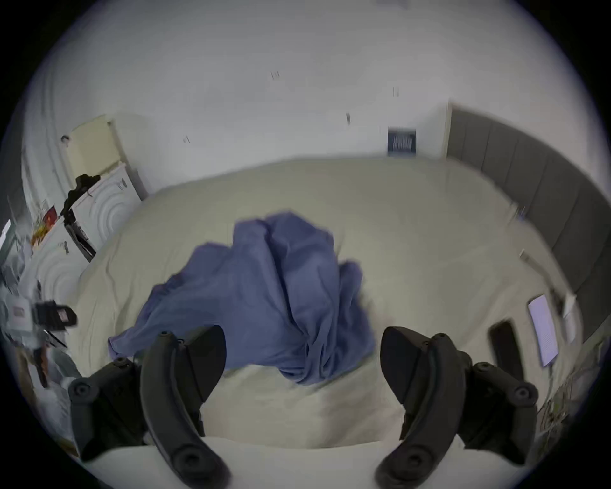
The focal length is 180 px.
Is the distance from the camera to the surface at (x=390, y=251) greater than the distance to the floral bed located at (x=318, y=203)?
Not visible.
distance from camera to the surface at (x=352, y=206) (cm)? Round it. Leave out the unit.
47
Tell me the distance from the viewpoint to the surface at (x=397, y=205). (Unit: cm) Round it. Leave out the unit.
45
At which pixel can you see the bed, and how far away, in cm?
(x=414, y=216), 41 cm
